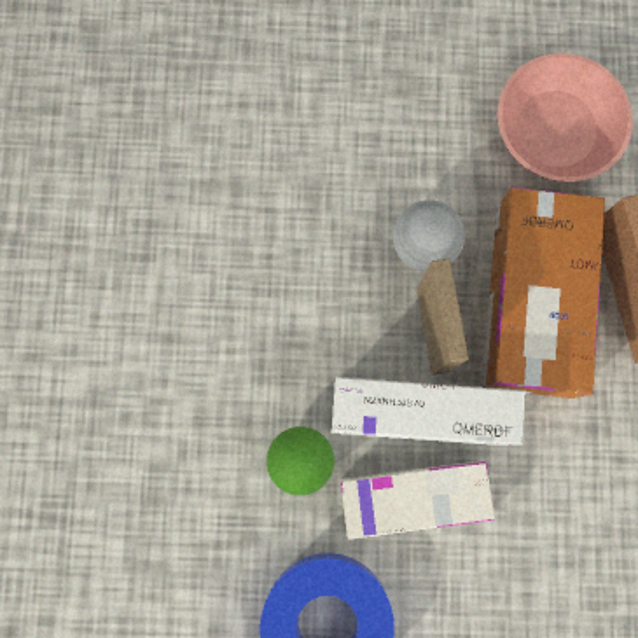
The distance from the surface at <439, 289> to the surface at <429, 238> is 1.7 inches.
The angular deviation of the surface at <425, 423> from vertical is 90°.
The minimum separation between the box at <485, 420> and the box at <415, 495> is 0.4 inches.
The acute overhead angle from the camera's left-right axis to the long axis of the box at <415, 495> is 7°.
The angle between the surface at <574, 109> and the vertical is 89°.
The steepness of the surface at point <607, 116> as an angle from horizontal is 47°.
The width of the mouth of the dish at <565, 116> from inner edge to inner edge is 2.9 inches.
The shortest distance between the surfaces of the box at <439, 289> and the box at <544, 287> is 0.8 inches.
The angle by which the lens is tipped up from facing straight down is 10°.
